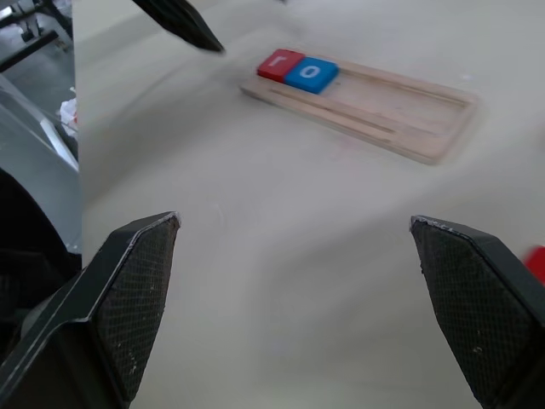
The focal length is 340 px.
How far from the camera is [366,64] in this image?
10.02 inches

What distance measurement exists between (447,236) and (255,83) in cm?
22.2

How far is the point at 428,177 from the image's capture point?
0.587 feet

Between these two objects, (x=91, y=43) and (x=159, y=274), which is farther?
(x=91, y=43)

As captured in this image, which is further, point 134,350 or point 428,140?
point 428,140

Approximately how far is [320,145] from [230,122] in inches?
3.08

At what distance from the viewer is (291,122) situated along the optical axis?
237mm

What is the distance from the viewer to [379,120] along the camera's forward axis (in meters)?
0.214

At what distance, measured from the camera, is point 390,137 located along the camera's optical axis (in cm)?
20.2

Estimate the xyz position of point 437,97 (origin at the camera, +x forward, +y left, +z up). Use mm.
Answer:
(214, -109, 69)

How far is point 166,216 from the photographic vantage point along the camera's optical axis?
3.69 inches

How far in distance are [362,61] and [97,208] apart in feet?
0.751

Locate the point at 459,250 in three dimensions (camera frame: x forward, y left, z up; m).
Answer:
(0.077, -0.044, -0.011)

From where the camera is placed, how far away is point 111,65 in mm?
365

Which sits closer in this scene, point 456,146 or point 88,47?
point 456,146

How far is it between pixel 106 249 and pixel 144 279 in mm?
10

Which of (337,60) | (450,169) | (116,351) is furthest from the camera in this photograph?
(337,60)

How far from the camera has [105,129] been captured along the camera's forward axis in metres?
0.298

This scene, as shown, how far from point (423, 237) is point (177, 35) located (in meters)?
0.253

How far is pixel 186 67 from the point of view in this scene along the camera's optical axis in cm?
31.2

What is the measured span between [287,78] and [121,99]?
16.7cm

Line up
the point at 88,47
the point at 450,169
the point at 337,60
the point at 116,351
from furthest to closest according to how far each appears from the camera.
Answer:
the point at 88,47, the point at 337,60, the point at 450,169, the point at 116,351

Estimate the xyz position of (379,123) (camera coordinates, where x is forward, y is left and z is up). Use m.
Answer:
(0.212, -0.071, 0.051)
